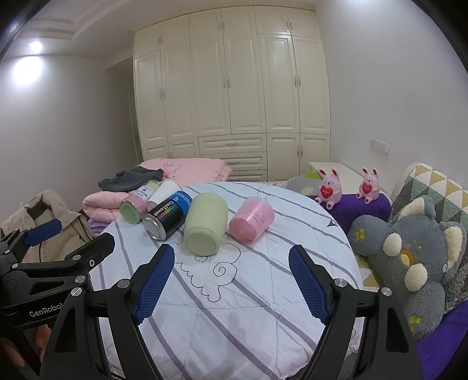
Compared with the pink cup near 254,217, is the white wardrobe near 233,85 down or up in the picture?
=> Up
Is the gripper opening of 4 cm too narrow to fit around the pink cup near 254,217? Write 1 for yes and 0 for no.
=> 1
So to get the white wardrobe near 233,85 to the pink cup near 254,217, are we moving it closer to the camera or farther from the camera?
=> Closer
